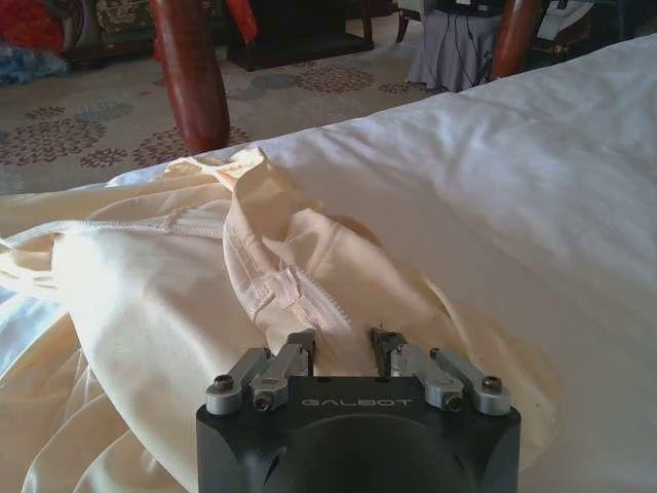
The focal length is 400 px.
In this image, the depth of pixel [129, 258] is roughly 28.9 cm.
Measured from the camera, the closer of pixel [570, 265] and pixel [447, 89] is pixel [570, 265].
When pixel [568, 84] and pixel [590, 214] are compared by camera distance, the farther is pixel [568, 84].
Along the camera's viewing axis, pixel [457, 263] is 40.3 cm out.
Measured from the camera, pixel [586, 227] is 42.8 cm away.
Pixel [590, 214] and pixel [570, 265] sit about 9.1 cm from each other.
